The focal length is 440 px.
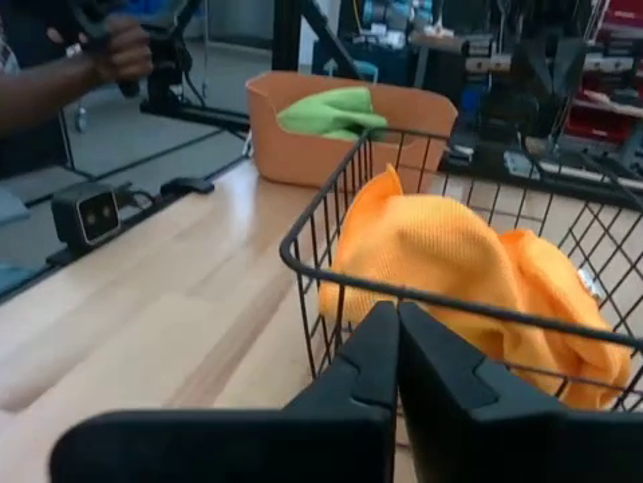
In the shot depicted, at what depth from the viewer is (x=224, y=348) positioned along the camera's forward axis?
0.311m

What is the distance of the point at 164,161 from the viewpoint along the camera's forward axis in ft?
10.065

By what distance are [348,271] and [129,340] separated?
169mm

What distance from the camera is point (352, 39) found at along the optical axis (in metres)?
2.490

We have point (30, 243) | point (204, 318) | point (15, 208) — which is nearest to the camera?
point (204, 318)

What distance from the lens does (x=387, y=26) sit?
2566mm

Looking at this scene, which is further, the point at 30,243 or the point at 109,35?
the point at 30,243

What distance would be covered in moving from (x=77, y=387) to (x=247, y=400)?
0.335 feet

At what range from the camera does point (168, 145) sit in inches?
133.55

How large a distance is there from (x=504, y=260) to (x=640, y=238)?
0.459 m

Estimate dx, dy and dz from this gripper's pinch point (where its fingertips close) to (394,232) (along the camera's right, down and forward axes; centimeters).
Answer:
(2.1, -2.4, 12.7)

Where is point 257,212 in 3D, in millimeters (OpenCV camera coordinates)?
(-72, -33, 509)

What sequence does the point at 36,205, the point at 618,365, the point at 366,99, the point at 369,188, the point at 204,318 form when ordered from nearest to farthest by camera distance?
the point at 618,365, the point at 369,188, the point at 204,318, the point at 366,99, the point at 36,205

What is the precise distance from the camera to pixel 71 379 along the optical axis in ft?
0.910

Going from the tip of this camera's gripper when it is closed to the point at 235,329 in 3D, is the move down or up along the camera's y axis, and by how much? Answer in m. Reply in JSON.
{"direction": "down", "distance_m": 0.046}

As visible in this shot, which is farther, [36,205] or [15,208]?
[36,205]

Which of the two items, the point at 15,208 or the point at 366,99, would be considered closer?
the point at 366,99

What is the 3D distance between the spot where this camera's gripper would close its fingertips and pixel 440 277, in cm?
13.1

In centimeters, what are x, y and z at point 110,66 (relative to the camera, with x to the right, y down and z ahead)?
(-28.9, -24.1, 62.1)

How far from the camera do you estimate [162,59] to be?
790mm

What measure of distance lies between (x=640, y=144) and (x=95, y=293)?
11.319 ft

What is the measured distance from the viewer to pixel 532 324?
16.5cm

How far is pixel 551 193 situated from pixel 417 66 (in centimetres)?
211.6

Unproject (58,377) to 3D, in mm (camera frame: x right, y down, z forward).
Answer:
(-161, 83, 278)

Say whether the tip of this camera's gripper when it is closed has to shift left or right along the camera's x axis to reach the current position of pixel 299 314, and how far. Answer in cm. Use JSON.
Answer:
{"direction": "left", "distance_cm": 3.6}

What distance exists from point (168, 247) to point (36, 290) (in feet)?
0.357

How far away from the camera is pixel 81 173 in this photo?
2.772 meters
